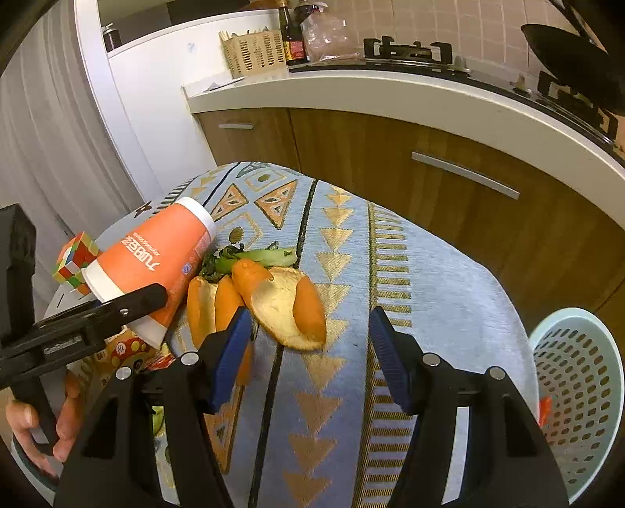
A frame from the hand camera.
distance from the surface at (386, 207) to the surface at (459, 149) is roughly 16cm
The surface at (236, 307) has a depth from the camera of 15cm.
The surface at (195, 282) appears at a camera distance of 16cm.
The range from the camera to the surface at (331, 256) is 19cm.
The surface at (384, 100) and the surface at (195, 282) sit about 27cm from each other.
The distance between the camera and the surface at (386, 207) comes out to 37cm.
The surface at (384, 100) is at a depth of 23cm.
